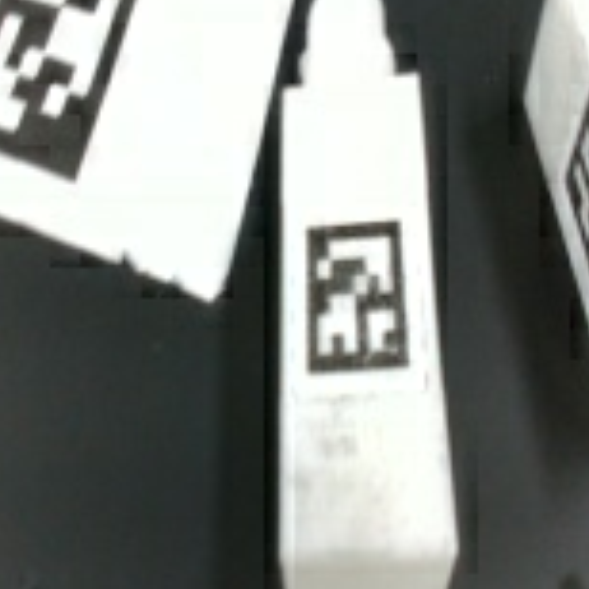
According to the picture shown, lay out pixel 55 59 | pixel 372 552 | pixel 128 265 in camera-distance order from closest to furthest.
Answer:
pixel 372 552 → pixel 128 265 → pixel 55 59

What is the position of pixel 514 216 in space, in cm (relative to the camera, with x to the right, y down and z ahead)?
(5.8, -1.2, 16.3)

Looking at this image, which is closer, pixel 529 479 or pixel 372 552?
pixel 372 552

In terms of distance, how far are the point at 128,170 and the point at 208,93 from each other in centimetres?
2.7

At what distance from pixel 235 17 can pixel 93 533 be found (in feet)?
0.33

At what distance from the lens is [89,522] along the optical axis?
0.472ft

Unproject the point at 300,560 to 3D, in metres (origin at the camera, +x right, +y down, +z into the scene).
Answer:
(0.001, 0.027, 0.107)

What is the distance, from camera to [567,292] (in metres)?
0.15

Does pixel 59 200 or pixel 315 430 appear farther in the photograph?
pixel 59 200

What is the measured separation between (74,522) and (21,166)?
2.71 inches

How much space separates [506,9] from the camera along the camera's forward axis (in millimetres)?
185

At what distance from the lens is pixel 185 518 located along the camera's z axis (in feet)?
0.47

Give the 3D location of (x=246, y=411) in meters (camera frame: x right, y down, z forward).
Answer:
(-0.012, 0.016, 0.150)

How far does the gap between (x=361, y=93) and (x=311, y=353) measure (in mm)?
39

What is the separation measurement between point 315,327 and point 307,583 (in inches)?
1.12

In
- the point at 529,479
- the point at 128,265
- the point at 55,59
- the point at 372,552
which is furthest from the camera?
the point at 55,59

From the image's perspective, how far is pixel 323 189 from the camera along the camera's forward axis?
0.13 meters

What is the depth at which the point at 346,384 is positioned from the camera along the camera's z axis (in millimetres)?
117

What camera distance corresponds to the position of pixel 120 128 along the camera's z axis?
7.11 inches

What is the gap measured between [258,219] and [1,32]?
97 mm

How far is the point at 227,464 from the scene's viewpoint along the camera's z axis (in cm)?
14.6

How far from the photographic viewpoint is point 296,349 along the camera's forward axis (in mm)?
121
